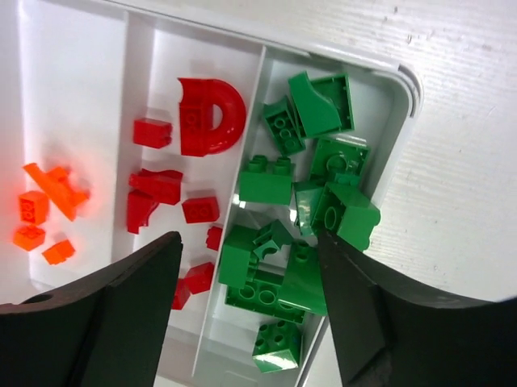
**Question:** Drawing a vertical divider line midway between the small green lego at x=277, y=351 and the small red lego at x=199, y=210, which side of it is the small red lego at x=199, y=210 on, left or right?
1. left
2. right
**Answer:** 1

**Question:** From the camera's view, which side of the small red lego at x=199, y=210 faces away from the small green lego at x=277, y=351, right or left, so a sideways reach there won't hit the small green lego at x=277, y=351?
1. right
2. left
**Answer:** 2

